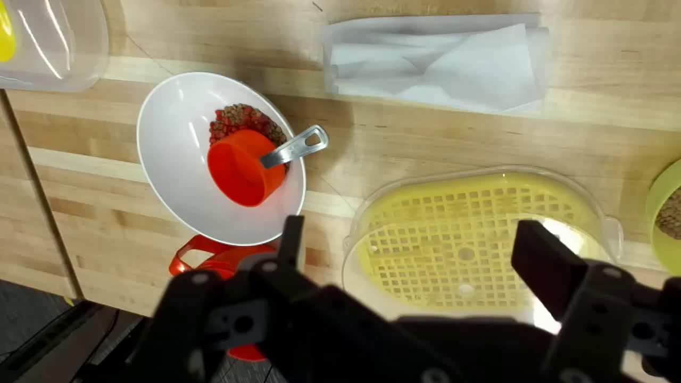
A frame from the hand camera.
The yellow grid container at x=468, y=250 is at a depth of 15.3 in.
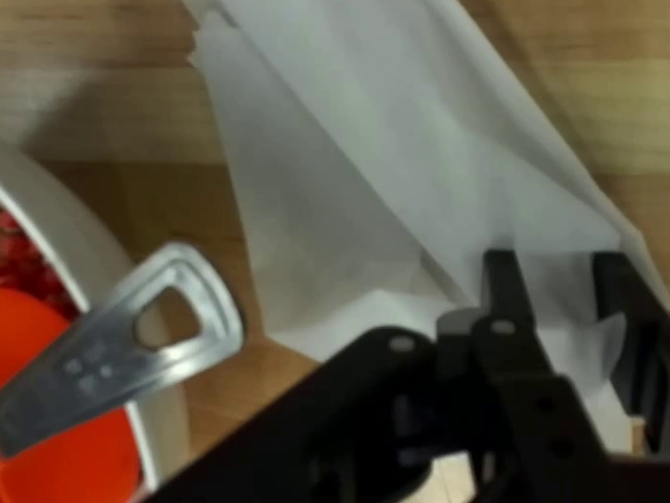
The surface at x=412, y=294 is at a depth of 7.2 in.
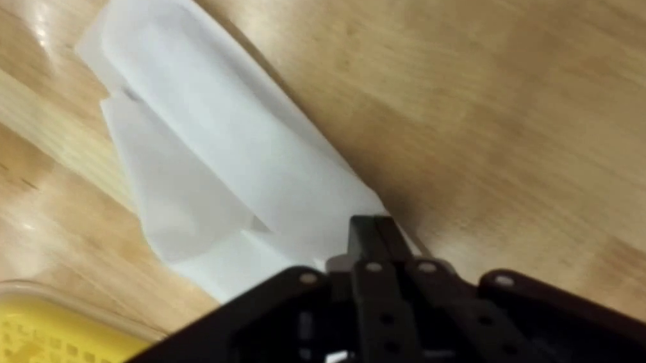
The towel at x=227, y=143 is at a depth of 7.4 in.
